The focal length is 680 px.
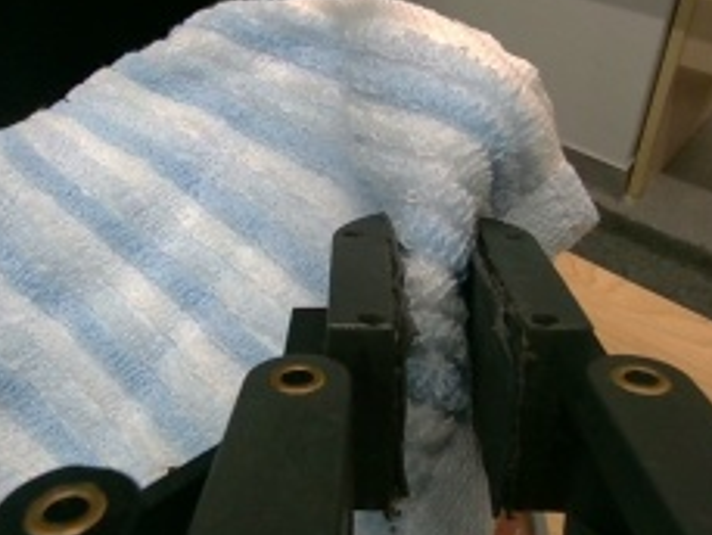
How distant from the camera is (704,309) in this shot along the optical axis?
1218 mm

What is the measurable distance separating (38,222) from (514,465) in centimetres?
10.6

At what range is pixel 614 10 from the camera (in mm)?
1240

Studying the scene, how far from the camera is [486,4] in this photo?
1.397 metres

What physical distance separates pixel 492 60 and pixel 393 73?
0.75 inches

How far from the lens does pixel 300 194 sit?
0.134 meters

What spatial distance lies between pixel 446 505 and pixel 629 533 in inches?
1.30

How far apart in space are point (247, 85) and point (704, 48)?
1300mm

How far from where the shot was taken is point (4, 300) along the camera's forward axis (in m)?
0.124

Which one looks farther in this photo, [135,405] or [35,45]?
[35,45]

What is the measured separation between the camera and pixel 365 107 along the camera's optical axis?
0.129 meters

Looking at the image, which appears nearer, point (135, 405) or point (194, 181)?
point (135, 405)

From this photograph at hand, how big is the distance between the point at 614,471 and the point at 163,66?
0.145 m

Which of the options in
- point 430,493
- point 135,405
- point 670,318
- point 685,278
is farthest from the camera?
point 685,278

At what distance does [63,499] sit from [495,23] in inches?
58.68

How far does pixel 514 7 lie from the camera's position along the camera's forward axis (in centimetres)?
136.3

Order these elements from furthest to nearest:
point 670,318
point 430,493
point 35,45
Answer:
point 35,45
point 670,318
point 430,493

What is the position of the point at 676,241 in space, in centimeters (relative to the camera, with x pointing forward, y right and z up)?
(135.3, 64.9, 5.4)

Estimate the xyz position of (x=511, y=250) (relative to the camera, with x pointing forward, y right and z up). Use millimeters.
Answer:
(96, 22, 3)

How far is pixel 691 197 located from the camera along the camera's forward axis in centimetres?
145.9

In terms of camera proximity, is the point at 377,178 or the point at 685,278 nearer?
the point at 377,178

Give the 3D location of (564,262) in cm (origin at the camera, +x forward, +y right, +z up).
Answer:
(46.2, 14.3, 0.4)

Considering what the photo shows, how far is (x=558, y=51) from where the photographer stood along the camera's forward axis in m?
1.357
